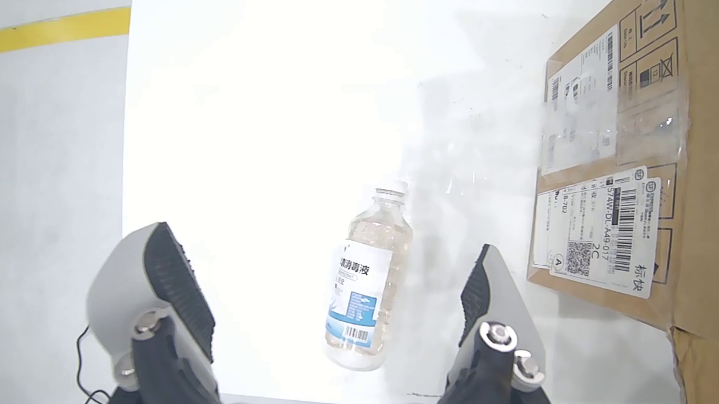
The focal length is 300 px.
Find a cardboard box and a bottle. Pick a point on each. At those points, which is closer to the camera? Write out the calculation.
Cardboard box: at (625, 132), depth ≈ 19.5 cm
Bottle: at (370, 277), depth ≈ 26.6 cm
Depths: 19.5 < 26.6
Answer: cardboard box
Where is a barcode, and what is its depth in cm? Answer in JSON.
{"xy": [622, 256], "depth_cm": 19.0}
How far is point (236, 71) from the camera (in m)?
0.346
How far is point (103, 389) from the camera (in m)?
1.019
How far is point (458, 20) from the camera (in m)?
0.320
